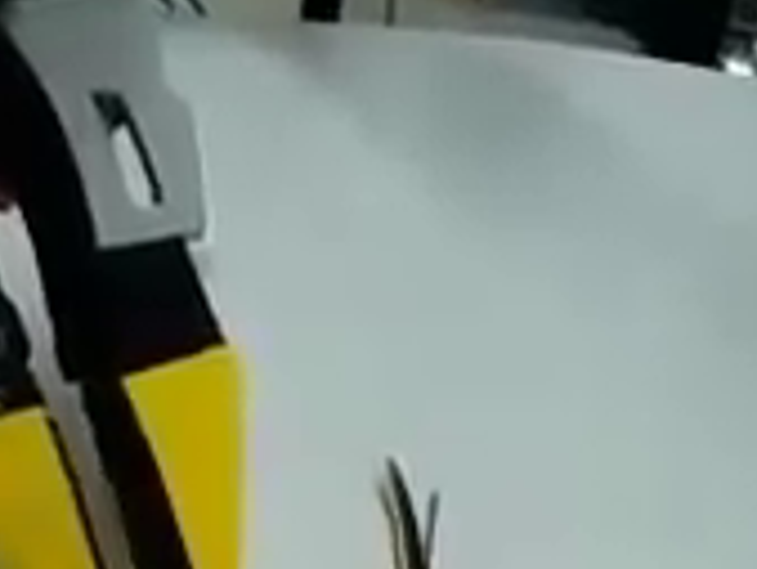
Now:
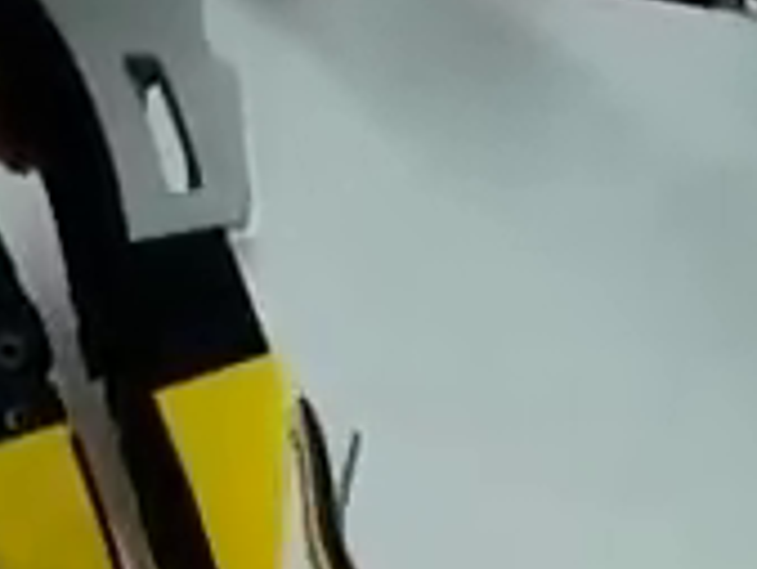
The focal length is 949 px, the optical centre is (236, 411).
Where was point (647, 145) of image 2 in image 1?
[673, 218]
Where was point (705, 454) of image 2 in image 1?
[729, 512]
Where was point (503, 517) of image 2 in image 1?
[561, 567]
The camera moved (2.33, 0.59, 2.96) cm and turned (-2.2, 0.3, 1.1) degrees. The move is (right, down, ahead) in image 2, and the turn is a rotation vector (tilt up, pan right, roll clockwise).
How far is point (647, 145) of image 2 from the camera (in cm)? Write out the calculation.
Match in image 1: (673, 218)
Lens distortion: too large to triangulate
Depth by eye ≈ 39.3 cm
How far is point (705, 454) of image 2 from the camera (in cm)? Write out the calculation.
Match in image 1: (729, 512)
Lens distortion: too large to triangulate
Depth by eye ≈ 22.0 cm
